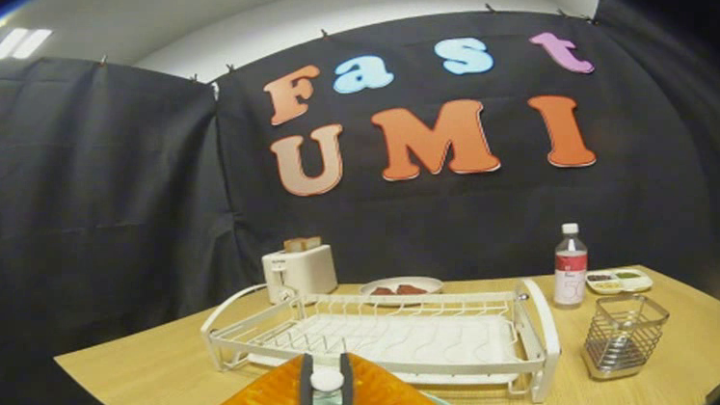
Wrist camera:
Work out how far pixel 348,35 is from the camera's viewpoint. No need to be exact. 0.99 metres.
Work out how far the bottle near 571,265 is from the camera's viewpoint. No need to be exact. 0.44 metres.
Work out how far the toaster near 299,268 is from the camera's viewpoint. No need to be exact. 0.68 metres.
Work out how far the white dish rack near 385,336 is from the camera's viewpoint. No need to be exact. 0.44 metres.
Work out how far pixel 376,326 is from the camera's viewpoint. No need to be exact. 0.49 metres.
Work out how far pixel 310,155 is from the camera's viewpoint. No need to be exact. 1.02 metres.
